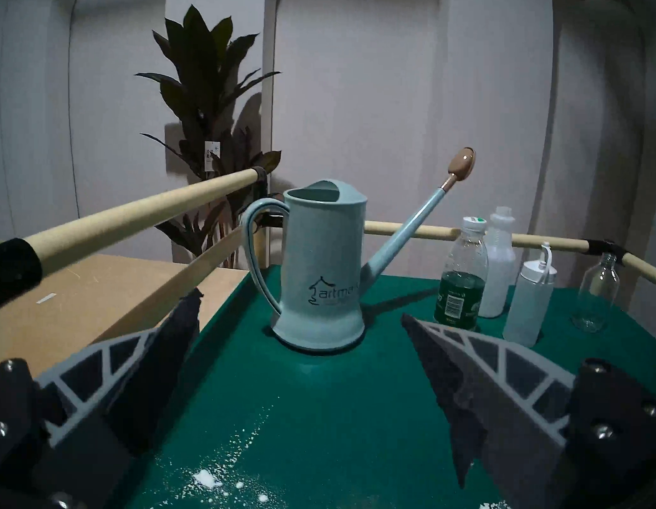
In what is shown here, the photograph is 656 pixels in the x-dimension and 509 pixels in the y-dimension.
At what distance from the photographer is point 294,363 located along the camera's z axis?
399 mm

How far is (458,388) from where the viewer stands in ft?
0.274

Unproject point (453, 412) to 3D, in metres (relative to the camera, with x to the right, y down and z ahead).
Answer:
(0.036, 0.045, 0.086)

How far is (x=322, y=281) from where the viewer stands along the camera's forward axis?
39.5 cm

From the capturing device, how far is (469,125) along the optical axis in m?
1.304

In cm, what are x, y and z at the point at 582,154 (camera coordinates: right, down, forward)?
(137.0, -52.0, 147.3)

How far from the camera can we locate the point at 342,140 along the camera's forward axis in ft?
5.030

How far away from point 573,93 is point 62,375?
6.791 feet

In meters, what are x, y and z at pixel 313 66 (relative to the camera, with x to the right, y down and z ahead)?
(-0.066, -0.924, 1.430)

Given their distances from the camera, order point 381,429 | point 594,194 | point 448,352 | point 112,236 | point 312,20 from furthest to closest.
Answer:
point 594,194, point 312,20, point 381,429, point 112,236, point 448,352

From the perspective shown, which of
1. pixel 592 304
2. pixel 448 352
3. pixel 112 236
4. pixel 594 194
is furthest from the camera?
pixel 594 194

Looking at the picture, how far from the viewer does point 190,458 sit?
260 mm

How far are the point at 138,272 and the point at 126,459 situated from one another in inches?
27.78

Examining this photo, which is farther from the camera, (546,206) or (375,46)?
(546,206)

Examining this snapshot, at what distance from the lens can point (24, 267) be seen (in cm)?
13.6

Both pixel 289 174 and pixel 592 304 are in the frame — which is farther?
pixel 289 174

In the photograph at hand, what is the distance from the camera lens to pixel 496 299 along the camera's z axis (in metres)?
0.526

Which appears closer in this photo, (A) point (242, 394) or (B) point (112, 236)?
(B) point (112, 236)

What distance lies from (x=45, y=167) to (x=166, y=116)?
0.902 metres

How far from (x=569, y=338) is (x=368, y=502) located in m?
0.445

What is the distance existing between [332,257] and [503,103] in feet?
4.389

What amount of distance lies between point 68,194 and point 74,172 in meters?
0.142

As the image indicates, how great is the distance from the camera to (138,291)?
1.920ft
